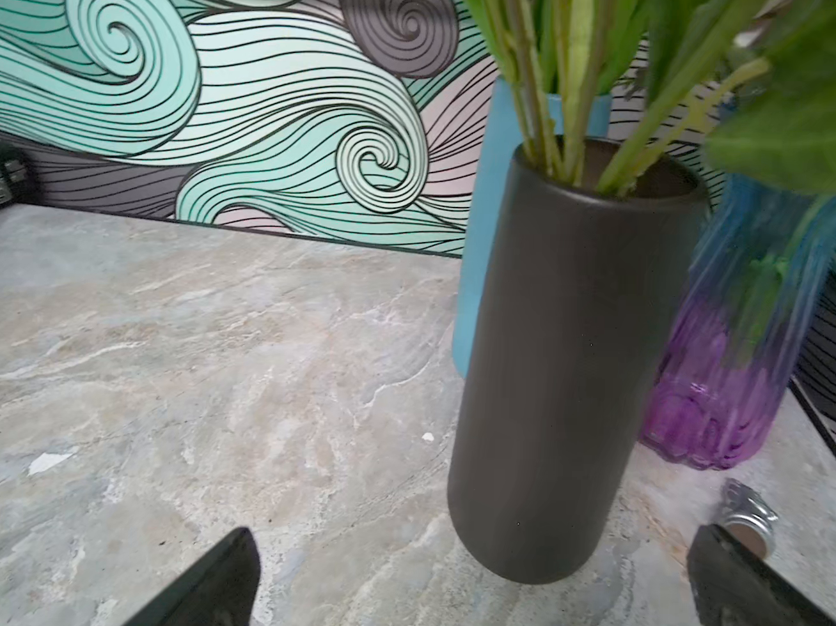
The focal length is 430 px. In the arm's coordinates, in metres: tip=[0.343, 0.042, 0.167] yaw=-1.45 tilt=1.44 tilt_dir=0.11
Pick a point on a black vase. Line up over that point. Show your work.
Black vase: pixel (588, 267)
Spot straight below the gripper: below the image
Gap right in the image ≈ 0.039 m
Gap up in the image ≈ 0.082 m
Image right, in the arm's axes = (cos(yaw), sin(yaw)) = (cos(-1.45), sin(-1.45)) = (0.121, -0.993)
Image up, in the arm's axes = (-sin(yaw), cos(yaw)) = (0.993, 0.121)
Move = gap right × image right + gap up × image up = 0.039 × (0.121, -0.993) + 0.082 × (0.993, 0.121) = (0.086, -0.029) m
New position = tip + move = (0.343, 0.042) + (0.086, -0.029) = (0.429, 0.013) m
Length of the move = √(0.086² + (-0.029)²) = 0.091 m
Lined up before the move (within 0.02 m)? 0.091 ≥ 0.02, so no
